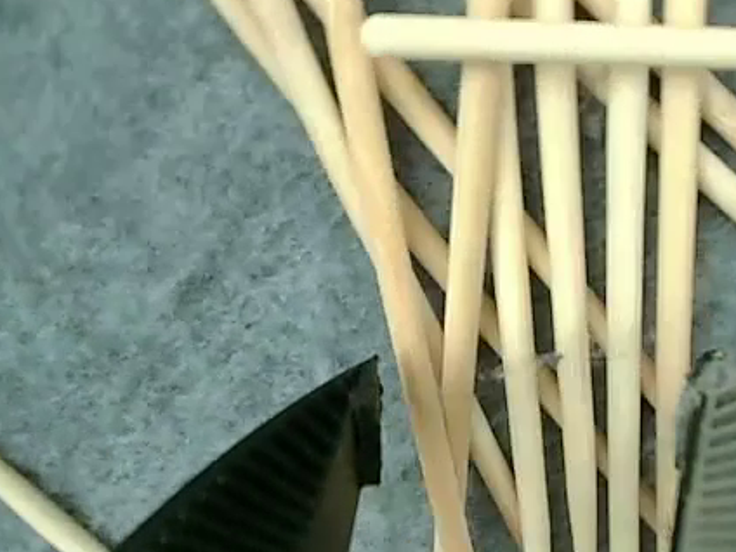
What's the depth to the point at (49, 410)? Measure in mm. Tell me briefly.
The point at (49, 410) is at a depth of 154 mm.
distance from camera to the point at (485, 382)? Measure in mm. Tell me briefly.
From the viewpoint of this photo, the point at (485, 382) is 146 mm away.
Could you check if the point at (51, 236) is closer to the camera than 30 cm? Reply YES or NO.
YES.
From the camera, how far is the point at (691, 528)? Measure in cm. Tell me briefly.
Seen from the camera, the point at (691, 528) lies at a depth of 8.7 cm.
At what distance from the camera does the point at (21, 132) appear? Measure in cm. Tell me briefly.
From the viewpoint of this photo, the point at (21, 132) is 12.9 cm away.
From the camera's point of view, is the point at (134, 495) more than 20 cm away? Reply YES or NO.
NO.
